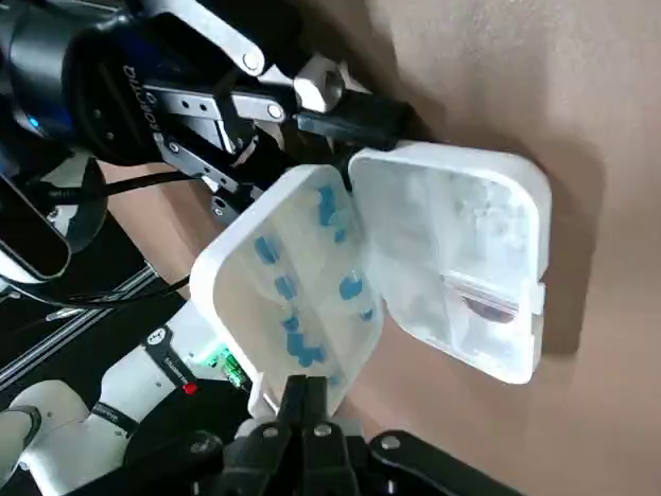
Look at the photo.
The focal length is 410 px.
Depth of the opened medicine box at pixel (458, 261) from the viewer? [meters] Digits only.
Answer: 0.156
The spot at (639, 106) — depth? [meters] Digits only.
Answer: 0.098
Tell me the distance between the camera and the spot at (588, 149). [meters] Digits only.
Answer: 0.113
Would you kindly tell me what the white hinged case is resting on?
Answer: The white hinged case is on a plain tan-brown surface.
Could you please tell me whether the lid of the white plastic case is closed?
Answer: No, the lid of the white plastic case is not closed.
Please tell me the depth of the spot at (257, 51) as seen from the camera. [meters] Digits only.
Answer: 0.133
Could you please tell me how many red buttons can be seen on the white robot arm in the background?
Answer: There is one red button visible on the white robot arm.
